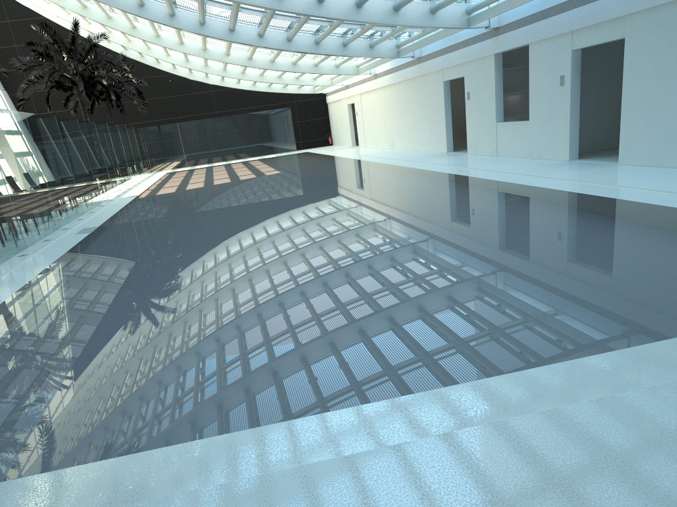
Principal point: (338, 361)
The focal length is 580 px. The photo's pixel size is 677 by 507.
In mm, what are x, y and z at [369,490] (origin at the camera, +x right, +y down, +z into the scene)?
(140, 590, 2619)

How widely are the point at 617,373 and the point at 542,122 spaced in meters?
12.4

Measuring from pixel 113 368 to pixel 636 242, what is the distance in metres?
5.34

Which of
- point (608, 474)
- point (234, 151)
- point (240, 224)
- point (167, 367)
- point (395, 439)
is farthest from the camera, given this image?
point (234, 151)

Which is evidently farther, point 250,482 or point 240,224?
point 240,224

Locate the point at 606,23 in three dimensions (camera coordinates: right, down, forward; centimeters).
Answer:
(517, -651, 1111)

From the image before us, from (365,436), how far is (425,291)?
8.78 ft

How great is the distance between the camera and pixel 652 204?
305 inches

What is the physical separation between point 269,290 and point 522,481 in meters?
4.23

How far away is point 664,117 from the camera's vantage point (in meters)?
10.1

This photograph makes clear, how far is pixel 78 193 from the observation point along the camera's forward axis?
54.5ft

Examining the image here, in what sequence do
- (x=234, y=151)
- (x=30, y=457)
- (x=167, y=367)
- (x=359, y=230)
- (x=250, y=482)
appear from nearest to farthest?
(x=250, y=482) < (x=30, y=457) < (x=167, y=367) < (x=359, y=230) < (x=234, y=151)

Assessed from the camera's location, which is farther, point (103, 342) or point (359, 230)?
point (359, 230)

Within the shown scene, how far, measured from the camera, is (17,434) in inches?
148

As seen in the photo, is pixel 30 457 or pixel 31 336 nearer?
pixel 30 457

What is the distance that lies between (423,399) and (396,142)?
79.1 ft

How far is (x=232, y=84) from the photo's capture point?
35892 mm

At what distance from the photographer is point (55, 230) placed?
45.1ft

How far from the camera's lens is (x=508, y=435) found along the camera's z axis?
2886mm

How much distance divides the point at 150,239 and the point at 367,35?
539 inches

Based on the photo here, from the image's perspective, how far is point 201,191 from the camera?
19.1 m

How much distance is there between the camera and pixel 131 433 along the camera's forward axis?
3.55 m

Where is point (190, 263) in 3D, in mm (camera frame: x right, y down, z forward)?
(-2122, -1397, 8242)
